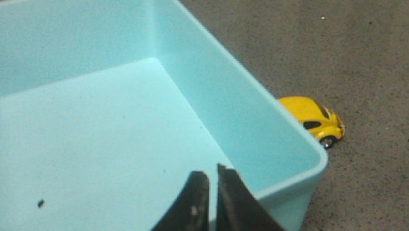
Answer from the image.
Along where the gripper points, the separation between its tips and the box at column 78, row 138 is 25 cm.
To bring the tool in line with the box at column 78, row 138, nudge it left.
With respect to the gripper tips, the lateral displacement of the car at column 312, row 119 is 9 cm to the right.
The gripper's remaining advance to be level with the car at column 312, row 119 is 22 cm.
